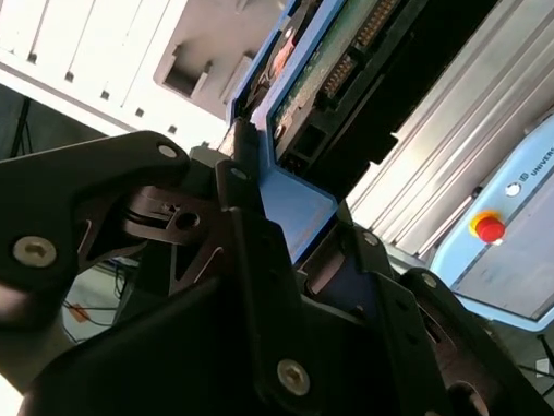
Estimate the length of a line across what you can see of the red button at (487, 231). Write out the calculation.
True size ≈ 2.8 cm
Endpoints: (480, 239), (499, 220)
Apparent size = √((499 - 480)² + (239 - 220)²) = 27 px
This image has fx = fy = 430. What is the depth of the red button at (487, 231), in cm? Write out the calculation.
Depth = focal length · true size / apparent size = 430 · 2.8 / 27 = 44.6 cm
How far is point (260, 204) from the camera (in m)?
0.11
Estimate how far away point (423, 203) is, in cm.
53.4
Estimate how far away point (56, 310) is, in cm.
6.9
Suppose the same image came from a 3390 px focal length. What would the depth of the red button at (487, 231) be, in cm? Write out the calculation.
Depth = focal length · true size / apparent size = 3390 · 2.8 / 27 = 351.6 cm
